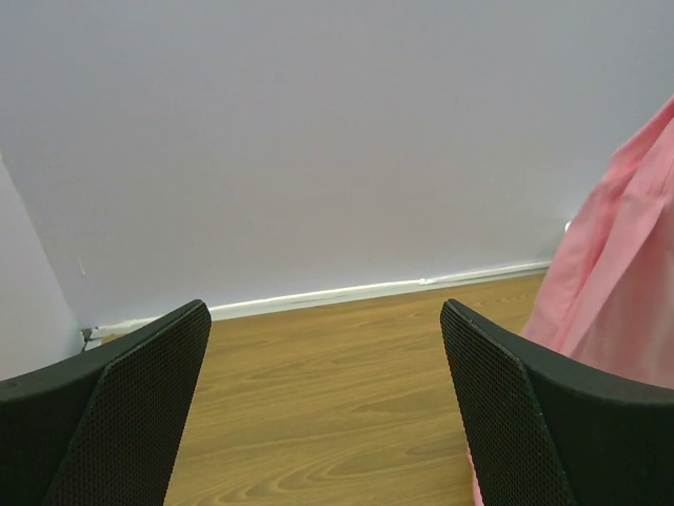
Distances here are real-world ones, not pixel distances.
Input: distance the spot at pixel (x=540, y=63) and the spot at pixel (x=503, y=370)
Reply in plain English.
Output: Best guess: 700 mm.
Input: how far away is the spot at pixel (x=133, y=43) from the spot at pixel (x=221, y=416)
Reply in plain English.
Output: It comes to 490 mm.
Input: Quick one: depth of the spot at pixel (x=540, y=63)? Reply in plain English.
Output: I'd estimate 644 mm.
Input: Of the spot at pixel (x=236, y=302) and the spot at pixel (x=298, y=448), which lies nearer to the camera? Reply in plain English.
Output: The nearer one is the spot at pixel (x=298, y=448).
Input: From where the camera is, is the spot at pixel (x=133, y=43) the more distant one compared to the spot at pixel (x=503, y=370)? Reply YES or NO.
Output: YES.
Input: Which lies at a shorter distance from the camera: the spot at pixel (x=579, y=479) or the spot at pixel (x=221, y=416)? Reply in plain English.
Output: That would be the spot at pixel (x=579, y=479).
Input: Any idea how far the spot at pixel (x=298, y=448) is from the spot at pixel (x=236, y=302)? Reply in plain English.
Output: They're about 320 mm apart.
